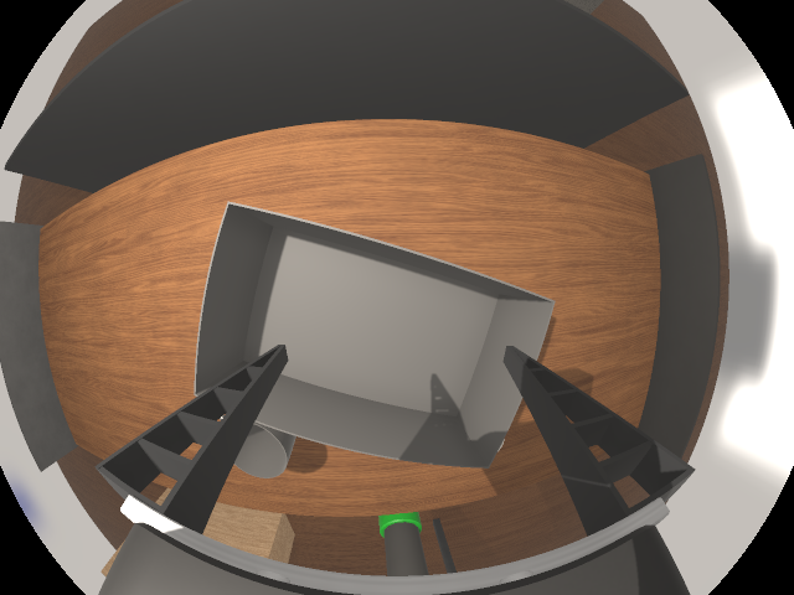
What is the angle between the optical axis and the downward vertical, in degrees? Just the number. 7
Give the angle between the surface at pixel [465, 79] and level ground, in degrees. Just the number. 90
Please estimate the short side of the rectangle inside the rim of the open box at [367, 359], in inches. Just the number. 8.5
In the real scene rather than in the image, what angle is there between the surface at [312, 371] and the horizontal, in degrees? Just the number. 0
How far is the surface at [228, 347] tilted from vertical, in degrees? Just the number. 0
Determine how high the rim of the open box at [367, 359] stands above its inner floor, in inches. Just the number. 5.5
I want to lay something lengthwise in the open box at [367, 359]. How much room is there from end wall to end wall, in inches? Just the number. 14.3
